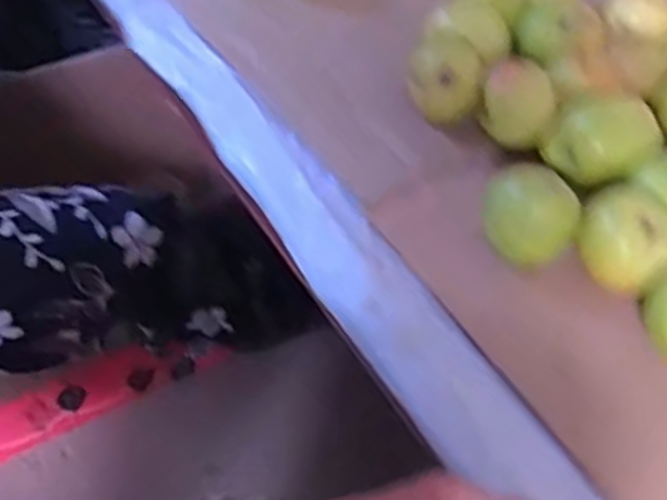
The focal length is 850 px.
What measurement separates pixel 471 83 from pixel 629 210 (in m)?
0.151

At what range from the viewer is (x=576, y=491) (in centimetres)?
44.1

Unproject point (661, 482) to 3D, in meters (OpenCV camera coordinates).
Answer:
(0.178, 0.126, 0.455)

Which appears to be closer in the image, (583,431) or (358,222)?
(583,431)

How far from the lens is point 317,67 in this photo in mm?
673

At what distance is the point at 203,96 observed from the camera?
0.646 m

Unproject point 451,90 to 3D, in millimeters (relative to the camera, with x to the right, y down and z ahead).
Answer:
(83, -112, 596)

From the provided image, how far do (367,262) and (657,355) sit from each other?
180 mm

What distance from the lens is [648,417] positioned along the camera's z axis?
47.4cm

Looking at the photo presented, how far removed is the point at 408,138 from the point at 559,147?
0.106 meters

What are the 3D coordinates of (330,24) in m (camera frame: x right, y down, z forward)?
(-0.002, -0.190, 0.716)

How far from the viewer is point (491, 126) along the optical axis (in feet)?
1.949

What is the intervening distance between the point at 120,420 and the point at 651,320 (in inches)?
24.65

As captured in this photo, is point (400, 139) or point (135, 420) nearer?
point (400, 139)

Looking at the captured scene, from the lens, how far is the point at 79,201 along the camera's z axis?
0.653 metres

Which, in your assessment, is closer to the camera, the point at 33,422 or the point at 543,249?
the point at 543,249

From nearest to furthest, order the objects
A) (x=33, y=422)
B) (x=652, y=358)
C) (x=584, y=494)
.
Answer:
(x=584, y=494) → (x=652, y=358) → (x=33, y=422)

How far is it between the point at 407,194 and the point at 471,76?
0.097m

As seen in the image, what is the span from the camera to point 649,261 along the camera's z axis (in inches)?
19.77

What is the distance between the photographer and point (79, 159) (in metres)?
0.918

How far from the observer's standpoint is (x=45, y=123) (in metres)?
0.899

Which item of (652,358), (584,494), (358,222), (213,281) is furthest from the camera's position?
(213,281)

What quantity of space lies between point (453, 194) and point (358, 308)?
12.1cm
